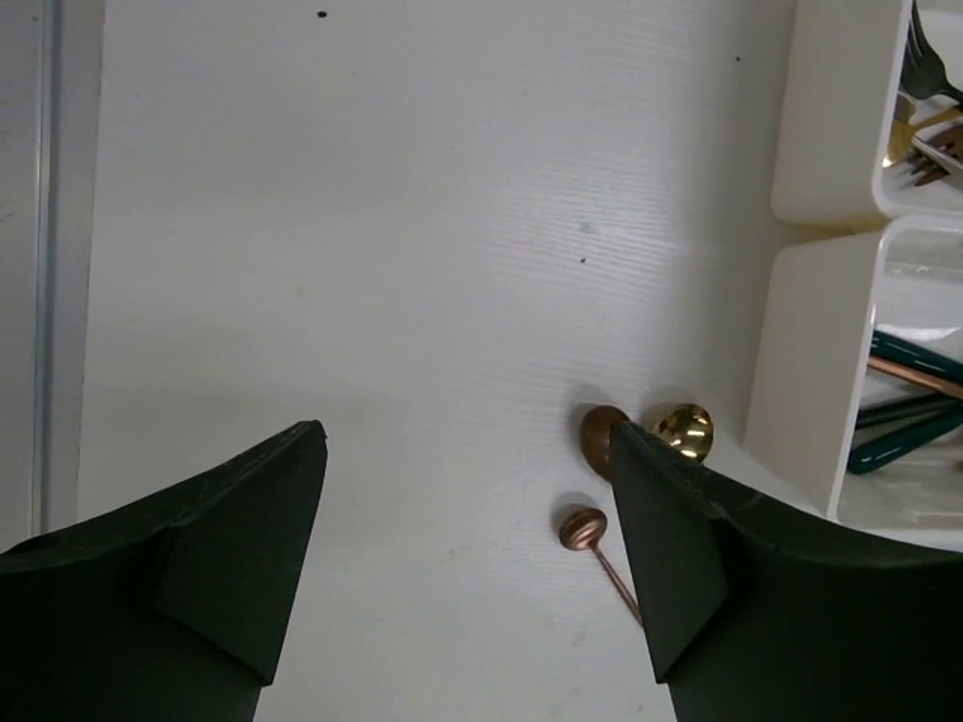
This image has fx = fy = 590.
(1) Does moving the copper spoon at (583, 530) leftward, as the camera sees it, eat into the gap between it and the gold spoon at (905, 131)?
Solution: no
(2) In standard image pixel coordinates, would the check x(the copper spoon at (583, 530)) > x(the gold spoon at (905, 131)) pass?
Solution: no
